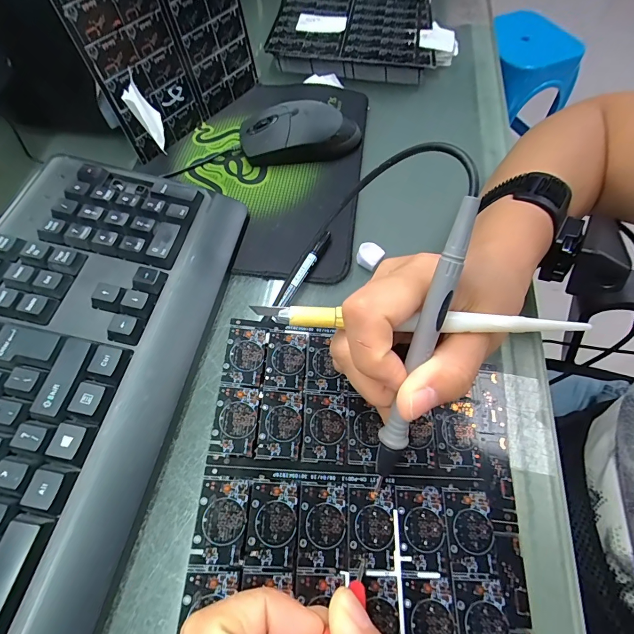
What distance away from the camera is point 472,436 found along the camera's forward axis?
20.5cm

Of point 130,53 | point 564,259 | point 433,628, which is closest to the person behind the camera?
point 433,628

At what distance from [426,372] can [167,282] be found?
0.196 metres

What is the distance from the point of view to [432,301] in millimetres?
153

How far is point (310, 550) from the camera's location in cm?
17.6

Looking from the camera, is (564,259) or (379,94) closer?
(564,259)

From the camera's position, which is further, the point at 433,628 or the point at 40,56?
the point at 40,56

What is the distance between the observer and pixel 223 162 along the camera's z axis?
36.2cm

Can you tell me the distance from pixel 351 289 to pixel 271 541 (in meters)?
0.183

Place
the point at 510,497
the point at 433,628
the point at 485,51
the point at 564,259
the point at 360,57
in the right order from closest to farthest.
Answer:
1. the point at 433,628
2. the point at 510,497
3. the point at 564,259
4. the point at 360,57
5. the point at 485,51

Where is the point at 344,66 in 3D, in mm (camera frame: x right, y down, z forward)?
(31, -284, 425)

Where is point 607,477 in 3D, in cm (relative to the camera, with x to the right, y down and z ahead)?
(23.8, 13.1, 30.8)

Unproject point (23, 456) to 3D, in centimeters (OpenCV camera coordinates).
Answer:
(-15.7, 7.5, 20.1)

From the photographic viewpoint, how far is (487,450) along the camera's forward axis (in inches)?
7.94

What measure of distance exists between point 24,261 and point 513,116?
59.45 inches

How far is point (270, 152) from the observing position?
34.2 centimetres

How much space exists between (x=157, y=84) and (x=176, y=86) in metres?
0.019

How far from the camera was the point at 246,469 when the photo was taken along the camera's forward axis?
188 mm

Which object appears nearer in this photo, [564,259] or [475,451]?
[475,451]

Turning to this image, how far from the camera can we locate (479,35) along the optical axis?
497 mm

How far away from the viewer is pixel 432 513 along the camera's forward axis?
187 millimetres

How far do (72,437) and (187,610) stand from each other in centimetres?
11.2

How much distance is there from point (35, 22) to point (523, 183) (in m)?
0.382
